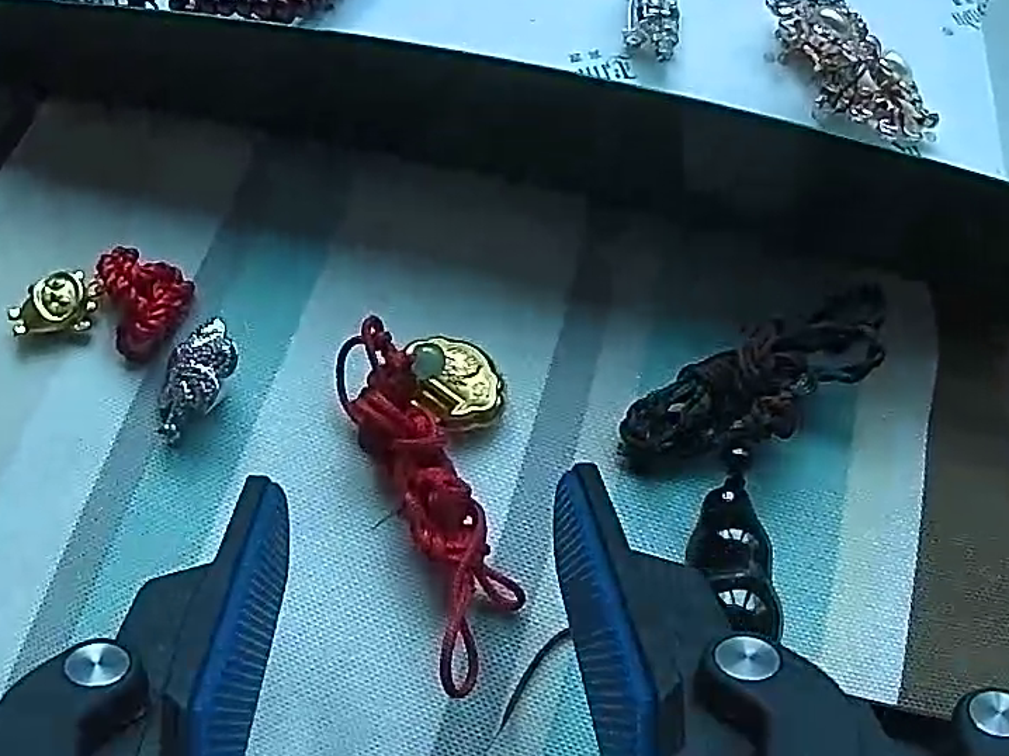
(1) I want to know how far the gold charm at [463, 387] is from the camera. (Unit: cm) A rough figure will do. Format: JSON
Solution: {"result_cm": 15}
(2) So how far away from us is the black bell-shaped charm at [728, 545] in this picture in cm? A rough figure will do. Format: JSON
Solution: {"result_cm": 13}
(3) For a 3 centimeters opening, is the gold charm at [463, 387] narrow enough? Format: JSON
Solution: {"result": true}
